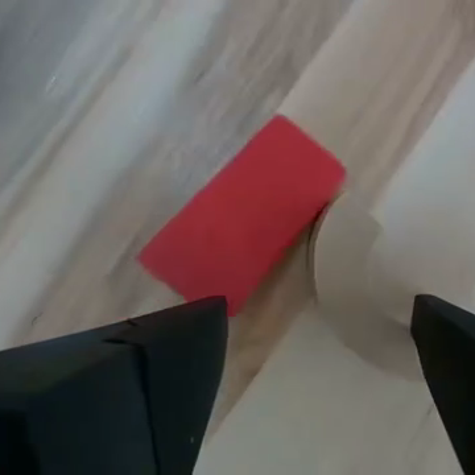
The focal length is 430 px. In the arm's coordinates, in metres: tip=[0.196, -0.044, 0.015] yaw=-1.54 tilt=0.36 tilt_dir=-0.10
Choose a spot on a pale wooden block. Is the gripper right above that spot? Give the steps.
Pale wooden block: at (358, 283)
Where the gripper would land: (310, 301)
Error right in the image ≈ 0.016 m
Error up in the image ≈ 0.007 m
Image right, in the arm's axes = (cos(yaw), sin(yaw)) = (cos(-1.54), sin(-1.54)) = (0.031, -1.000)
Image up, in the arm's axes = (-sin(yaw), cos(yaw)) = (1.000, 0.031)
Move = error right × image right + error up × image up = 0.016 × (0.031, -1.000) + 0.007 × (1.000, 0.031) = (0.007, -0.016) m
Target = tip + move = (0.196, -0.044) + (0.007, -0.016) = (0.203, -0.060) m
Length of the move = √(0.007² + (-0.016)²) = 0.017 m
Lined up (within 0.02 m)? 0.017 < 0.02, so yes
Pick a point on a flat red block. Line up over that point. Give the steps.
Flat red block: at (242, 214)
Where the gripper would land: (310, 301)
Error right in the image ≈ -0.021 m
Error up in the image ≈ 0.028 m
Image right, in the arm's axes = (cos(yaw), sin(yaw)) = (cos(-1.54), sin(-1.54)) = (0.031, -1.000)
Image up, in the arm's axes = (-sin(yaw), cos(yaw)) = (1.000, 0.031)
Move = error right × image right + error up × image up = -0.021 × (0.031, -1.000) + 0.028 × (1.000, 0.031) = (0.027, 0.022) m
Target = tip + move = (0.196, -0.044) + (0.027, 0.022) = (0.223, -0.022) m
Length of the move = √(0.027² + 0.022²) = 0.035 m
Lined up to begin with (within 0.02 m)? 0.035 ≥ 0.02, so no
